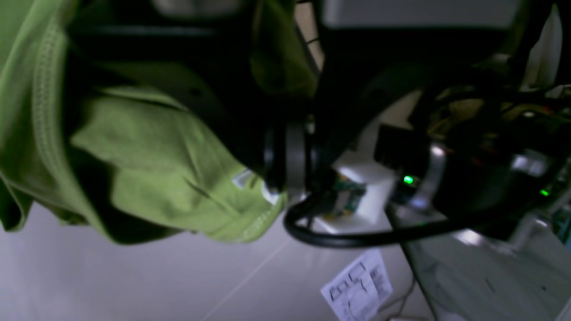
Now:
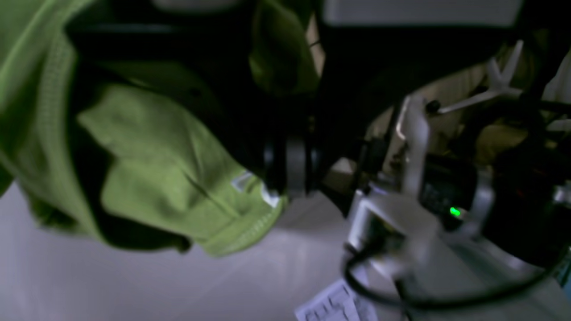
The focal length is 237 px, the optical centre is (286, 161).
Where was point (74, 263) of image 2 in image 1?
[135, 274]
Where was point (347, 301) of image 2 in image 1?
[364, 274]
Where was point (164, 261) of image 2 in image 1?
[209, 260]
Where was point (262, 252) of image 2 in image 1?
[290, 242]
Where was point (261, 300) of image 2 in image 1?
[291, 284]
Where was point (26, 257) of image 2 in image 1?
[91, 276]
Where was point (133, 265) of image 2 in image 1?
[185, 267]
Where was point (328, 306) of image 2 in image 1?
[348, 281]
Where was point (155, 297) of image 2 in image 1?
[204, 292]
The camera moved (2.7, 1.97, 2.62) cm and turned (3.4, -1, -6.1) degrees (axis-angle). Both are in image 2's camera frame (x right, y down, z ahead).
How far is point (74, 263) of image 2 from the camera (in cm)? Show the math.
Match in image 1: (135, 274)
Lens distortion: small
Corrected for the turn = (135, 274) rotated by (-3.4, 1, 6.1) degrees = (125, 273)
Parallax in x = 125 − 74 = 51 px
Pixels from centre = 125 − 286 = -161 px
Depth = (focal length × move right − pixels from centre × move ahead) ÷ parallax = (237 × 2.7 − (-161) × 2.62) ÷ 51 = (639.9 − (-421.82)) ÷ 51 = 1061.72 ÷ 51 = 20.8 cm
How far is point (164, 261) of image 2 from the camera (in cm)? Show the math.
Match in image 1: (209, 260)
Lens distortion: small
Corrected for the turn = (209, 260) rotated by (-3.4, 1, 6.1) degrees = (201, 267)
Parallax in x = 201 − 164 = 37 px
Pixels from centre = 201 − 286 = -85 px
Depth = (focal length × move right − pixels from centre × move ahead) ÷ parallax = (237 × 2.7 − (-85) × 2.62) ÷ 37 = (639.9 − (-222.7)) ÷ 37 = 862.6 ÷ 37 = 23.3 cm
